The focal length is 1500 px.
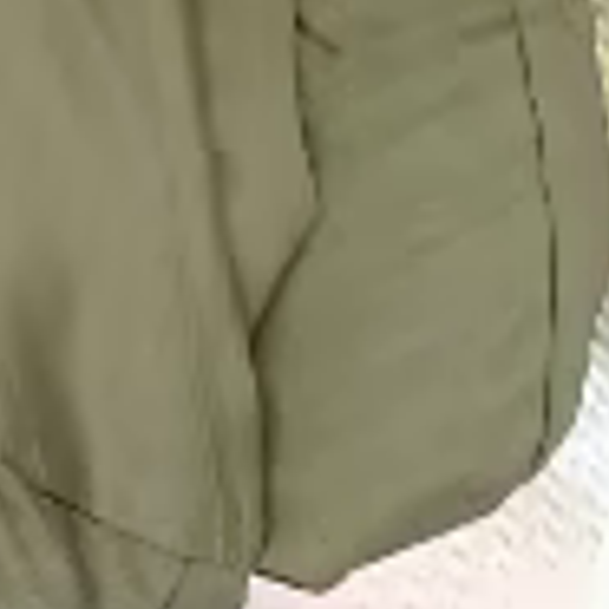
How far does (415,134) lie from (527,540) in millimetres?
80

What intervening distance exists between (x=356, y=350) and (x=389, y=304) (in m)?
0.01

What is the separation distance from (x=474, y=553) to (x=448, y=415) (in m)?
0.03

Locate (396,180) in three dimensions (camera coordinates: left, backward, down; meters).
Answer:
(-0.017, -0.290, -0.023)

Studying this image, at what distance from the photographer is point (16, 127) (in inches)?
11.25

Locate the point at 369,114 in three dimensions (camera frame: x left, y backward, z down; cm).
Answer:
(-1.2, -29.2, -3.5)

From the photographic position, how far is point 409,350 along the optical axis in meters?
0.29

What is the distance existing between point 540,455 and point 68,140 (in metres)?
0.10

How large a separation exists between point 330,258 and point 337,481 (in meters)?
0.04

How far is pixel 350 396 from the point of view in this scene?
0.954 ft

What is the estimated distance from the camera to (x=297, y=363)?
294 millimetres

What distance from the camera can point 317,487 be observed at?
0.957 ft

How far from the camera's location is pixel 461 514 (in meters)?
0.29

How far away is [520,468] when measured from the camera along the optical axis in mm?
284

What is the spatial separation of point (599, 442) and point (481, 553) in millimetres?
31

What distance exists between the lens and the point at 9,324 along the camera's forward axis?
0.28 m

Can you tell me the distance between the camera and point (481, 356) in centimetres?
28.4

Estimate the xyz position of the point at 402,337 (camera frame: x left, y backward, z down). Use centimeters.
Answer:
(-1.9, -28.8, 0.6)
